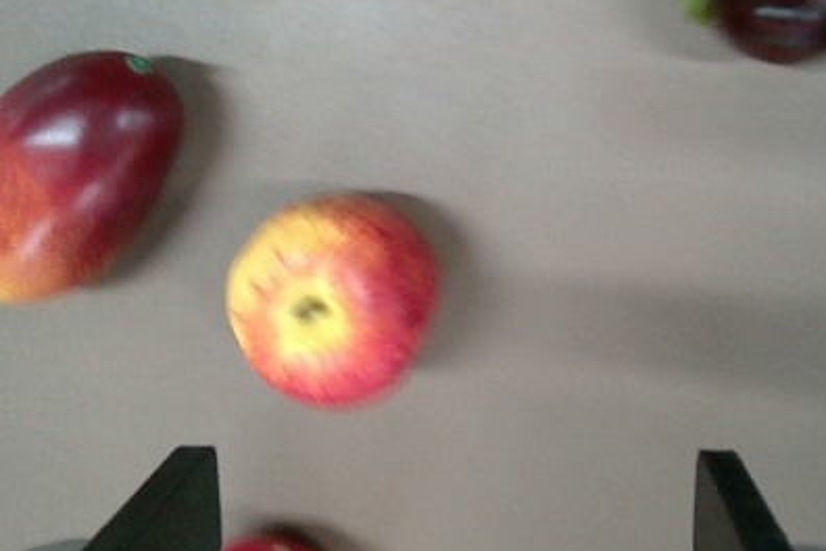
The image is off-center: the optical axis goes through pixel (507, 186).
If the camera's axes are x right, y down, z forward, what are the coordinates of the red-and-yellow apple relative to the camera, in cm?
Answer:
(-5.9, 3.9, 27.2)
